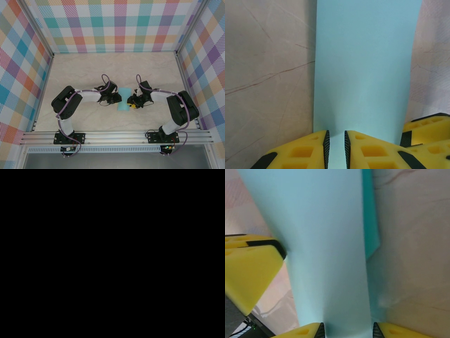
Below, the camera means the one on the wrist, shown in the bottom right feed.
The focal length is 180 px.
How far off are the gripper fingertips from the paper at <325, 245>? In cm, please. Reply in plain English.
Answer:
Straight-line range from the fingertips to the paper at <325, 245>: 4.6 cm.
